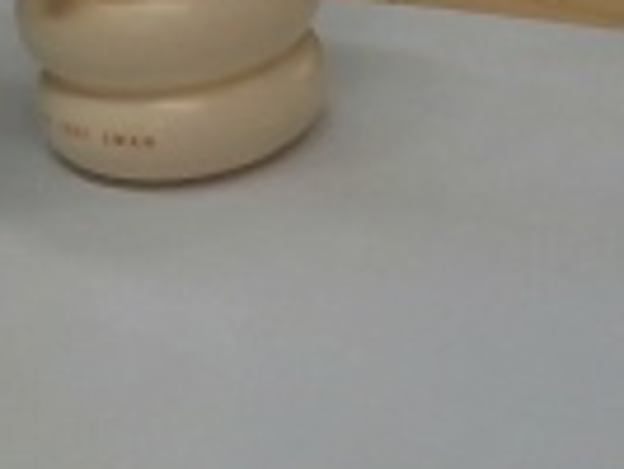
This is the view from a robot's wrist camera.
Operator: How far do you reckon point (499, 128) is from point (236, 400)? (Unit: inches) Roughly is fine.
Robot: Just about 6 inches.
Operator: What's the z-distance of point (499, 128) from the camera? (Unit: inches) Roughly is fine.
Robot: 14 inches, roughly.
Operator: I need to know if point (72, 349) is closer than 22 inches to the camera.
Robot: yes
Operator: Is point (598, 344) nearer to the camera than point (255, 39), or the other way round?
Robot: Point (598, 344) is in front.
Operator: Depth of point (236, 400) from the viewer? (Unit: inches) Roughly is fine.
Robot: Somewhere near 10 inches.
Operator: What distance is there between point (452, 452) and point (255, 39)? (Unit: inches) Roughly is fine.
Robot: Best guess: 6 inches.
